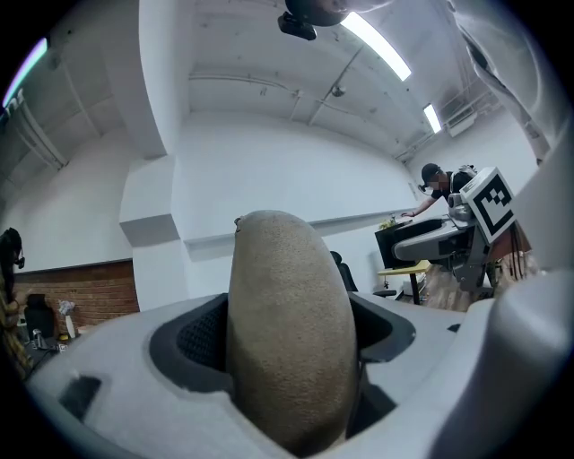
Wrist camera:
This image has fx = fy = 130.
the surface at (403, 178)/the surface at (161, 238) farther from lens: surface at (403, 178)
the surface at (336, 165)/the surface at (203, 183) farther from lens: surface at (336, 165)
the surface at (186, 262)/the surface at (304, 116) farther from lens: surface at (304, 116)
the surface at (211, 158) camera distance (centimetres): 111
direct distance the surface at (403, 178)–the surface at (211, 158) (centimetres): 456
